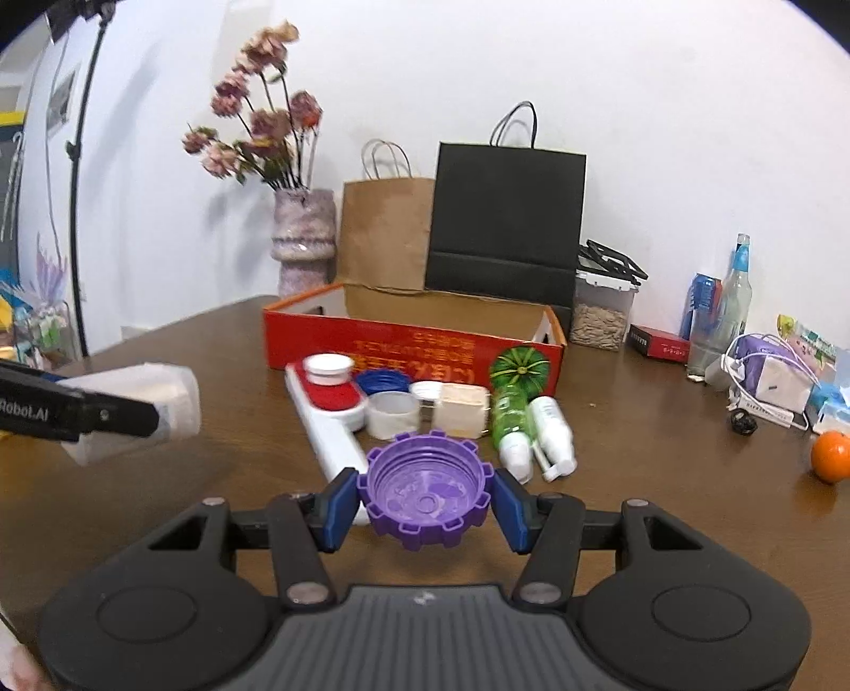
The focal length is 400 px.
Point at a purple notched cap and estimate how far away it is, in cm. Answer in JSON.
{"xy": [425, 488], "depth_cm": 14.1}
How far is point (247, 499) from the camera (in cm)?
23.4
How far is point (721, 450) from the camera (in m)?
0.32
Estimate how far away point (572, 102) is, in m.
0.56
